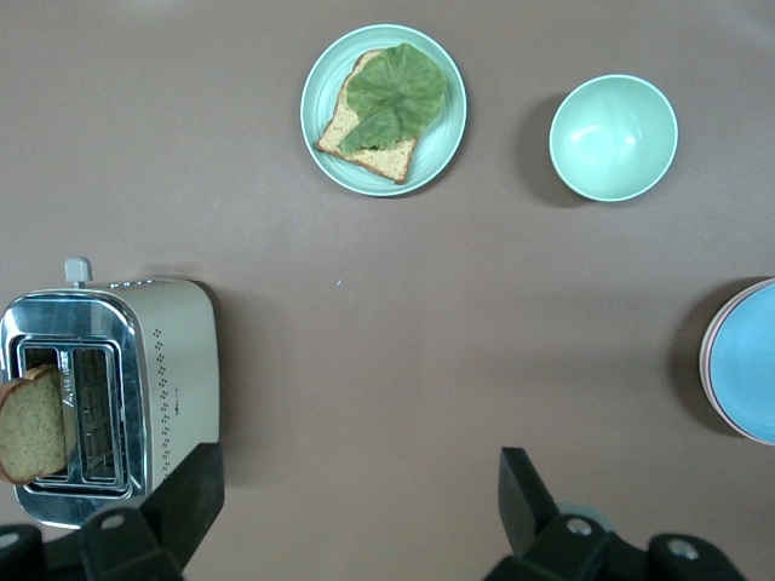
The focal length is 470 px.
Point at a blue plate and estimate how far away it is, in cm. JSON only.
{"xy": [440, 139], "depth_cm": 57.1}
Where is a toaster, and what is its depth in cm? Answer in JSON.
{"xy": [130, 344], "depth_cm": 45.4}
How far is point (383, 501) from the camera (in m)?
0.632
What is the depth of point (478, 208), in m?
0.581
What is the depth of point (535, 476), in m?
0.131
